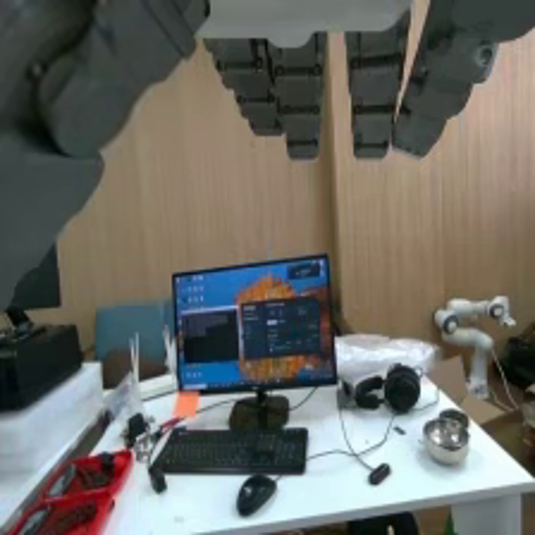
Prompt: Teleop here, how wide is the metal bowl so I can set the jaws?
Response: About 10.7 cm

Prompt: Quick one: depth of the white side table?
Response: About 76.4 cm

